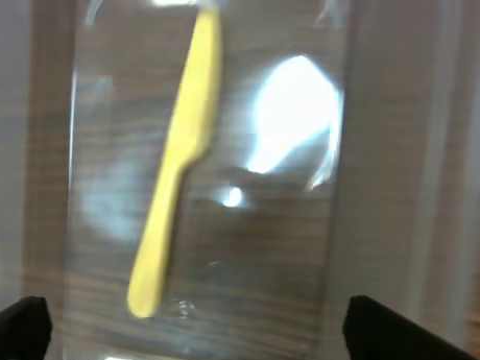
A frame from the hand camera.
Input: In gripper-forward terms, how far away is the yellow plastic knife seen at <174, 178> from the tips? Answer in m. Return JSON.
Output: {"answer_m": 0.11}
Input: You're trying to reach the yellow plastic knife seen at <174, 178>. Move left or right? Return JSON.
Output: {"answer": "left"}
